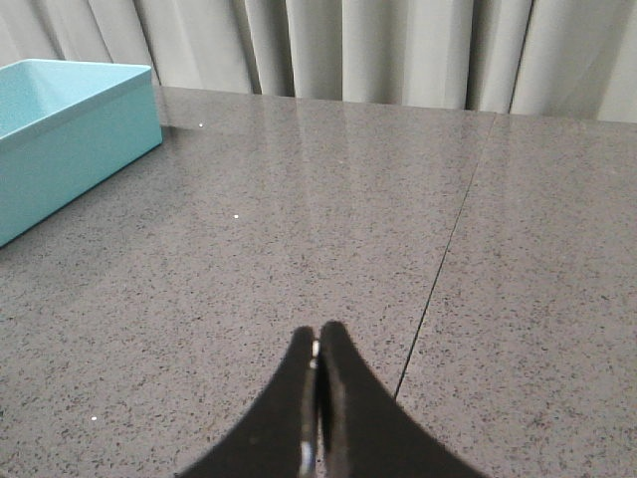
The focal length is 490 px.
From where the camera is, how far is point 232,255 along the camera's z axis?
18.01 inches

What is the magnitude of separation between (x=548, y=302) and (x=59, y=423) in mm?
355

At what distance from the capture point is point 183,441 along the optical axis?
0.994 ft

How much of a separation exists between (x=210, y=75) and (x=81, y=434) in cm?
66.1

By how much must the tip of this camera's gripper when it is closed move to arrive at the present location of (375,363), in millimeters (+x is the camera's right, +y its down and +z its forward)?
(39, 62, 223)

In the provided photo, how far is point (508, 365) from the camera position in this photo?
1.082 feet

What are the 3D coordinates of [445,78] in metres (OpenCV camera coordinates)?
(0.181, -0.208, 0.686)

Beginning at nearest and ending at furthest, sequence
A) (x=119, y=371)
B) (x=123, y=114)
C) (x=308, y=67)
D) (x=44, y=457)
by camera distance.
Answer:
(x=44, y=457)
(x=119, y=371)
(x=123, y=114)
(x=308, y=67)

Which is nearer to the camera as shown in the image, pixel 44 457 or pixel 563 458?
pixel 563 458

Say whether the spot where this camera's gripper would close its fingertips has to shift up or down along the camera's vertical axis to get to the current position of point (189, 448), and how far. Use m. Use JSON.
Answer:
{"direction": "down", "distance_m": 0.102}

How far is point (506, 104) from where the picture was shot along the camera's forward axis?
0.681 meters

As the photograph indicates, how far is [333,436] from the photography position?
7.8 centimetres

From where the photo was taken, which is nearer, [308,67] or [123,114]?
[123,114]

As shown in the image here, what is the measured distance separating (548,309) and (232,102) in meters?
0.594

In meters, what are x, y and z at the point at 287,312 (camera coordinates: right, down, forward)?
(-0.023, 0.067, 0.389)

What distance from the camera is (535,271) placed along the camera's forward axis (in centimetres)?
40.5

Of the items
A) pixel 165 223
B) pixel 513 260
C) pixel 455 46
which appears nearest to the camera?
pixel 513 260

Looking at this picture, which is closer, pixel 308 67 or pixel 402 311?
pixel 402 311

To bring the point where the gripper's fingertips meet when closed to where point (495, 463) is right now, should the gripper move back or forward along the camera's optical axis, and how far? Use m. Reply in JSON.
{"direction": "forward", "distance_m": 0.159}

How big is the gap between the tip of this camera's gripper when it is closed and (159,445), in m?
0.233

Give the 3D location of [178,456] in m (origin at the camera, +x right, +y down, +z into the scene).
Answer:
(-0.082, 0.137, 0.295)

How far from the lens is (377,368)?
33.6 centimetres

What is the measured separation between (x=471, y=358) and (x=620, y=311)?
0.123m

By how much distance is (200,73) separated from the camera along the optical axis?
85.2 cm

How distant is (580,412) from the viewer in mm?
297

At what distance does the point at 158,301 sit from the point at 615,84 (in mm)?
610

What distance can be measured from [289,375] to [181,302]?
0.340 metres
